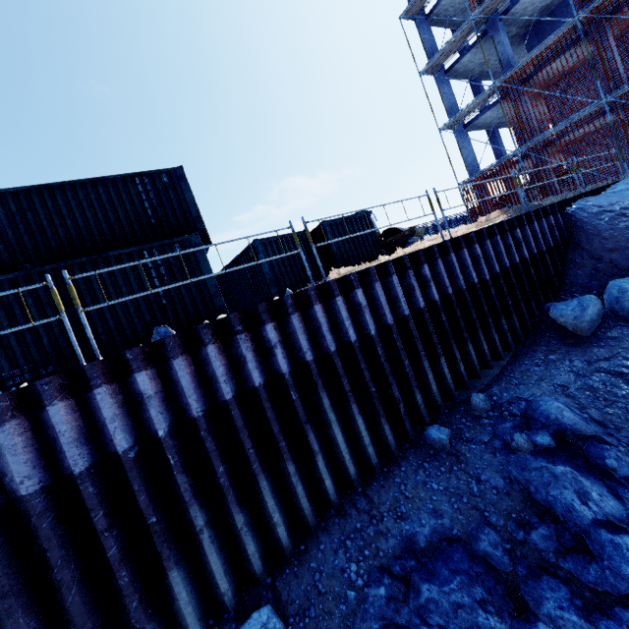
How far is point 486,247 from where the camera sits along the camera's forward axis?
8.30 meters

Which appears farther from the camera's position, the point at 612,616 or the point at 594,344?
the point at 594,344

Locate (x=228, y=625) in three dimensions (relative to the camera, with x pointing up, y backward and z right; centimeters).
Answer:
(-432, -436, -119)

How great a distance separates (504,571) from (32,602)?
5912 mm

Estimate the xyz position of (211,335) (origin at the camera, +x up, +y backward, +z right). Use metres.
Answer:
(-0.33, -4.91, -1.60)

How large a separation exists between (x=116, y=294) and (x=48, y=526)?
516cm

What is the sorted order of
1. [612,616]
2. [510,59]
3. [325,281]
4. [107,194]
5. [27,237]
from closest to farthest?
[612,616]
[325,281]
[27,237]
[107,194]
[510,59]

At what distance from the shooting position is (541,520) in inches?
182

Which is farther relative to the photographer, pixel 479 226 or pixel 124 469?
pixel 479 226

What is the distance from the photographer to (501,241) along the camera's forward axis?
880cm

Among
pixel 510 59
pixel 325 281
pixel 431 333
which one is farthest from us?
pixel 510 59

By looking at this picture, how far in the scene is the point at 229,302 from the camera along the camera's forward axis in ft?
48.4

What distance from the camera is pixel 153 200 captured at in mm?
9500

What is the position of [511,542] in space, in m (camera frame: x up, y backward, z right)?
(-3.28, -4.54, 2.84)

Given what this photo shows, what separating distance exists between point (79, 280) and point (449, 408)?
8886 mm

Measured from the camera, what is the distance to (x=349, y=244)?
13.0 metres

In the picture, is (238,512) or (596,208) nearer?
(238,512)

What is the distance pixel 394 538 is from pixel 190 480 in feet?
10.6

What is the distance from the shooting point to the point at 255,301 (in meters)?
12.9

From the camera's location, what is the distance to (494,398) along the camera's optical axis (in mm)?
6508

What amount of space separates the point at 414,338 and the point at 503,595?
13.5 ft

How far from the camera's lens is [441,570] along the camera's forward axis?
441 cm

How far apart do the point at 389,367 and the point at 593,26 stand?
2167 centimetres
